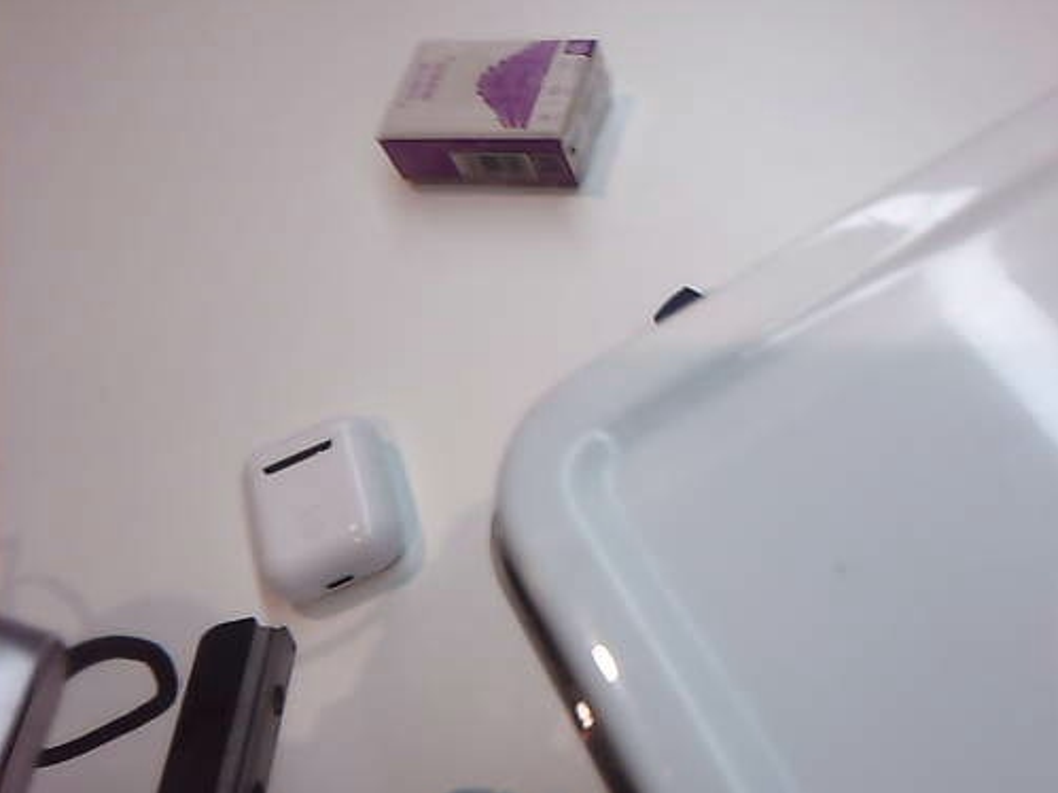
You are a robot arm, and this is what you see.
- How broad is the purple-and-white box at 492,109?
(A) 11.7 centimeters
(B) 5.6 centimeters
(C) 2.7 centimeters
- (B)
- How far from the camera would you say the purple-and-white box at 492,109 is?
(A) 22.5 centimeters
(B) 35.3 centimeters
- (B)
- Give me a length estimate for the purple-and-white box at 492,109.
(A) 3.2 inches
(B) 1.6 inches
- (A)
